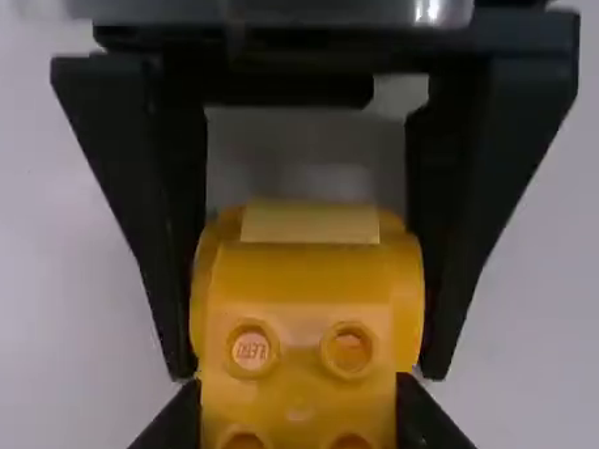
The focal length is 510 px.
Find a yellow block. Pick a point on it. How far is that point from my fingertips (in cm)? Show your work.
Where the fingertips would meet: at (300, 405), depth ~ 9.5 cm
Yellow block: at (308, 296), depth ~ 9.0 cm
Ahead = object depth - fingertip depth = 9.0 - 9.5 = -0.5 cm
Right of the fingertips ~ 0.1 cm
Down from the fingertips ~ -2.1 cm
Total distance = sqrt(ahead**2 + right**2 + down**2) = sqrt((-0.5)**2 + 0.1**2 + (-2.1)**2) = 2.2 cm
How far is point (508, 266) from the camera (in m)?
0.152
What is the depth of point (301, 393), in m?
0.083
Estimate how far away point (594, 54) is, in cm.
18.0
